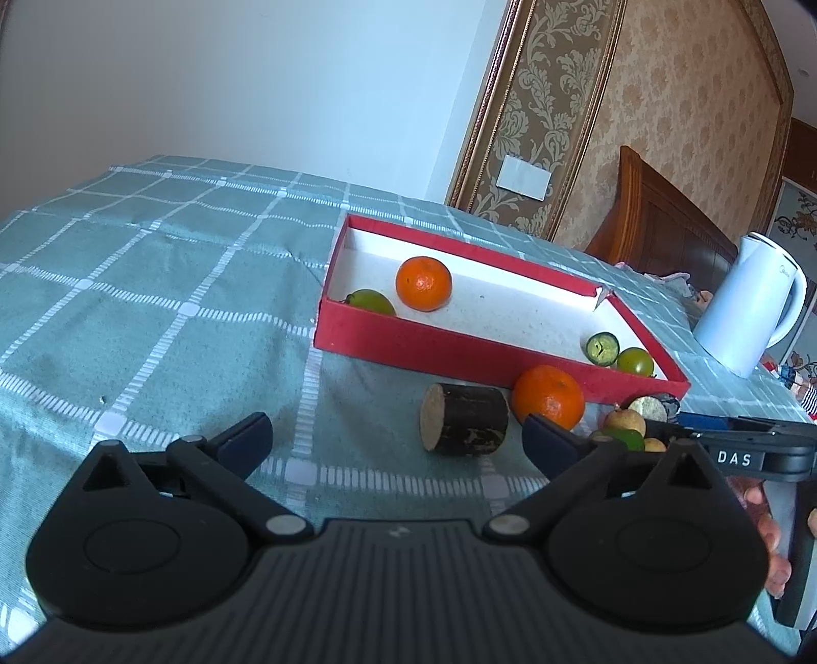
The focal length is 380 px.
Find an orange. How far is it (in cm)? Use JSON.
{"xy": [424, 280], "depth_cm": 27.8}
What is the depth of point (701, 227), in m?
1.40
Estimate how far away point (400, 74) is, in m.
0.76
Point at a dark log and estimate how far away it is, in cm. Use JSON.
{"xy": [463, 420], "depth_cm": 16.5}
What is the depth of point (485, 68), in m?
0.73
